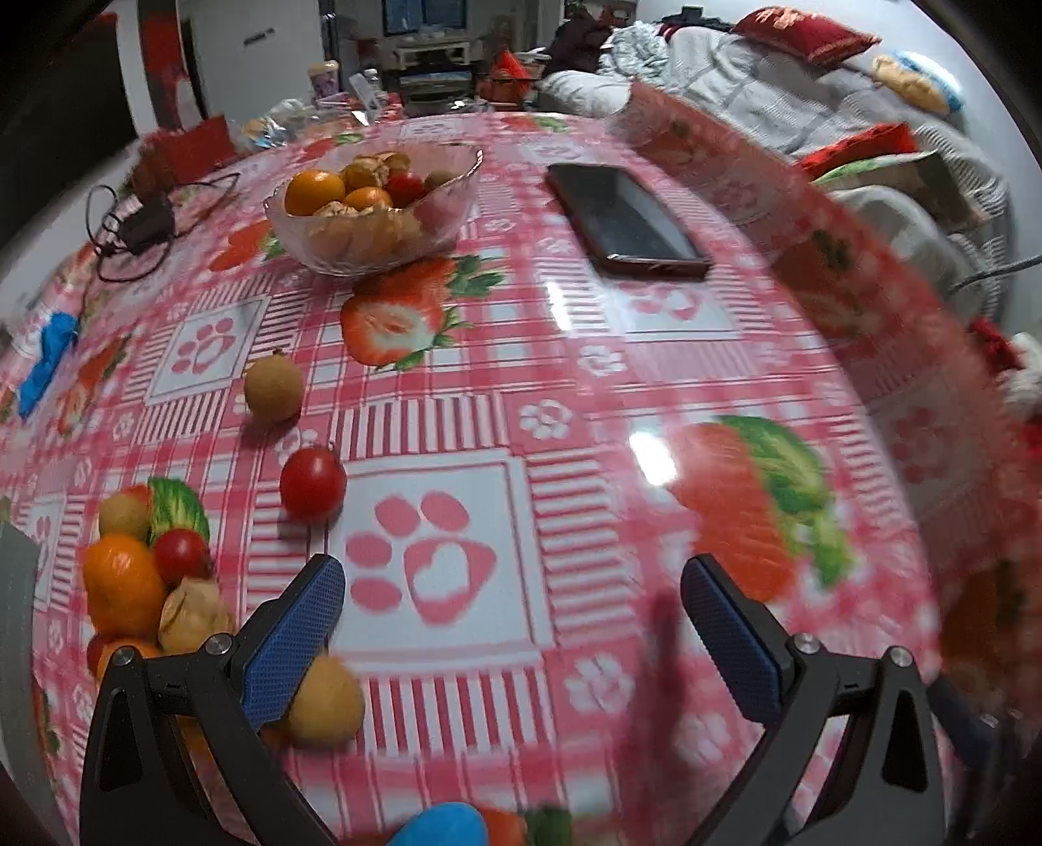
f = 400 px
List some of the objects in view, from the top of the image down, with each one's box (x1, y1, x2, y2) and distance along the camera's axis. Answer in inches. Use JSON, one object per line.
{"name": "clear glass bowl", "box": [264, 142, 483, 278], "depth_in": 6.6}
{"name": "black smartphone", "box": [547, 163, 711, 279], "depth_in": 8.4}
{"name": "orange tangerine", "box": [284, 170, 346, 216], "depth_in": 6.8}
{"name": "red cherry tomato", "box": [385, 171, 427, 208], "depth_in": 7.5}
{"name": "orange tangerine", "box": [345, 186, 393, 212], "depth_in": 7.1}
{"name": "red cherry tomato", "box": [279, 446, 347, 522], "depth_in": 4.4}
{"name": "bright blue object", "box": [242, 556, 346, 729], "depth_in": 2.6}

